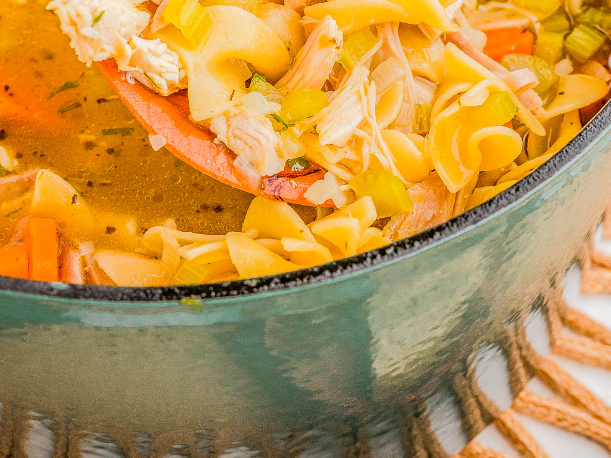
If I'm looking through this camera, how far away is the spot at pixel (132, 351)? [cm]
40.7 cm
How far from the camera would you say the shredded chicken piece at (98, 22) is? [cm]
48.3 cm
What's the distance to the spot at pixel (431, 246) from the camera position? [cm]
40.2 cm
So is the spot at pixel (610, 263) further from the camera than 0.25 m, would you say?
Yes
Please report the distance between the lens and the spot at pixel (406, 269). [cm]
40.5 cm
